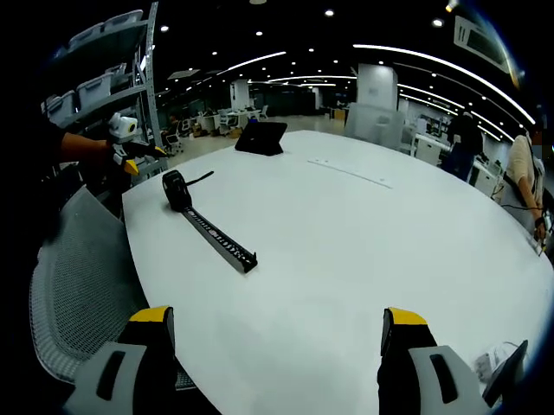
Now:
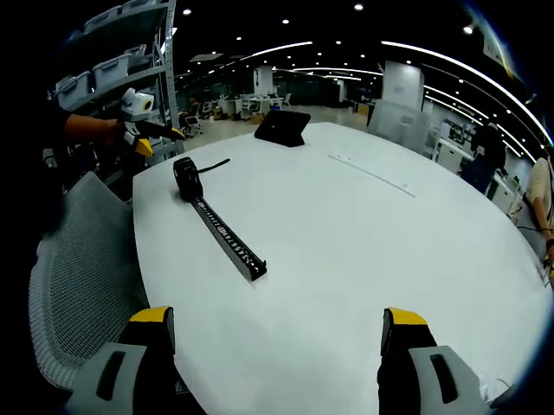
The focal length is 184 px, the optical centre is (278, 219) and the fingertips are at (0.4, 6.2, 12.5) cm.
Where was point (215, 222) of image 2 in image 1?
[206, 226]
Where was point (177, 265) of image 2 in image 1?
[173, 268]
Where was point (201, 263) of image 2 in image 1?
[195, 263]
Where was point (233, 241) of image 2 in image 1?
[224, 241]
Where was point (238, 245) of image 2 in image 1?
[229, 244]
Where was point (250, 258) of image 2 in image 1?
[241, 253]
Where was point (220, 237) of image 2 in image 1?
[211, 238]
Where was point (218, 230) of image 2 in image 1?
[209, 233]
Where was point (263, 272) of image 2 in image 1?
[254, 264]
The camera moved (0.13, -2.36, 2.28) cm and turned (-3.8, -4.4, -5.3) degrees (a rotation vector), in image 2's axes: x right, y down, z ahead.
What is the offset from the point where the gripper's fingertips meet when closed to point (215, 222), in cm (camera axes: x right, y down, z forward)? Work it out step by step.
In image 1: (206, 226)
Lens distortion: small
With the camera's turn undone = (206, 226) rotated by (3.8, 4.4, 5.3) degrees = (222, 208)
Parallax in y = 208 - 222 = -14 px
Pixels from centre = 208 - 219 = -11 px
Depth = (focal length * move down - pixels from centre * move ahead) / parallax = (184 * (-2.36) - (-11) * 2.28) / (-14) = (-434.24 - (-25.08)) / (-14) = -409.16 / (-14) = 29.2 cm
Right of the camera ≈ -10.4 cm
Down from the camera ≈ 0.6 cm
From the fingertips = (right, down, depth) - fingertips = (-10.4, 0.6, 29.2) - (0.4, 6.2, 12.5) = (-10.8, -5.6, 16.7) cm
Would closing now pinch that exact spot? no
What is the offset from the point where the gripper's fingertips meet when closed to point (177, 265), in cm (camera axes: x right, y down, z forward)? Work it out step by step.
In image 1: (173, 268)
Lens distortion: too large to triangulate
Estimated depth ≈ 24.0 cm
Right of the camera ≈ -15.1 cm
Down from the camera ≈ 7.0 cm
From the fingertips = (right, down, depth) - fingertips = (-15.1, 7.0, 24.0) - (0.4, 6.2, 12.5) = (-15.5, 0.8, 11.5) cm
Would closing now pinch that exact spot? no
